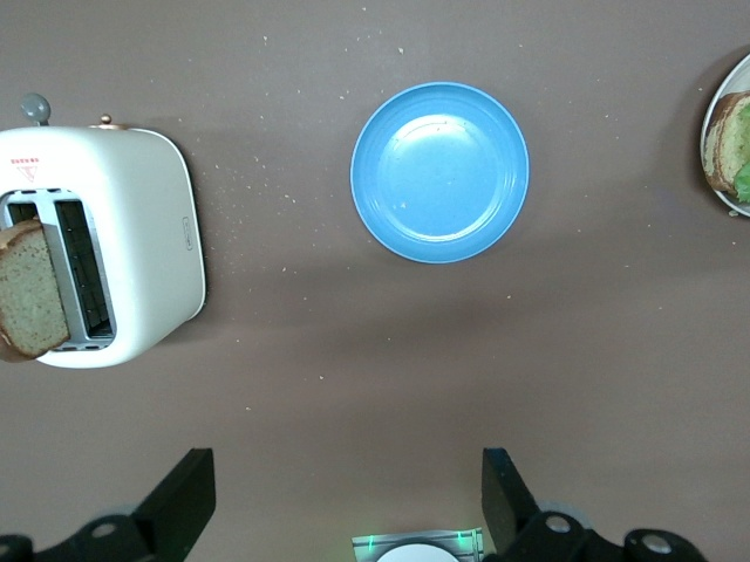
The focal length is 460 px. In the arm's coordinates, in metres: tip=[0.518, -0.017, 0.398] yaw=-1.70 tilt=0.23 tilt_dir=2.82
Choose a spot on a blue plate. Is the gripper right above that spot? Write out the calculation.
Blue plate: pixel (441, 157)
Spot straight below the gripper: (383, 237)
Offset right in the image: about 0.066 m
Offset up in the image: about 0.089 m
Image right, in the arm's axes = (cos(yaw), sin(yaw)) = (cos(-1.70), sin(-1.70)) = (-0.129, -0.992)
Image up, in the arm's axes = (-sin(yaw), cos(yaw)) = (0.992, -0.129)
Move = offset right * image right + offset up * image up = 0.066 * (-0.129, -0.992) + 0.089 * (0.992, -0.129) = (0.080, -0.077) m
New position = tip + move = (0.518, -0.017) + (0.080, -0.077) = (0.598, -0.094) m
Length of the move = sqrt(0.080^2 + (-0.077)^2) = 0.111 m
Lined up (within 0.02 m)? 0.111 >= 0.02, so no
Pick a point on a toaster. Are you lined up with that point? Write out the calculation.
Toaster: pixel (108, 190)
Spot straight below the gripper: (383, 237)
Offset right in the image: about -0.233 m
Offset up in the image: about 0.075 m
Image right, in the arm's axes = (cos(yaw), sin(yaw)) = (cos(-1.70), sin(-1.70)) = (-0.129, -0.992)
Image up, in the arm's axes = (-sin(yaw), cos(yaw)) = (0.992, -0.129)
Move = offset right * image right + offset up * image up = -0.233 * (-0.129, -0.992) + 0.075 * (0.992, -0.129) = (0.104, 0.221) m
New position = tip + move = (0.518, -0.017) + (0.104, 0.221) = (0.622, 0.204) m
Length of the move = sqrt(0.104^2 + 0.221^2) = 0.244 m
Lined up (within 0.02 m)? 0.244 >= 0.02, so no
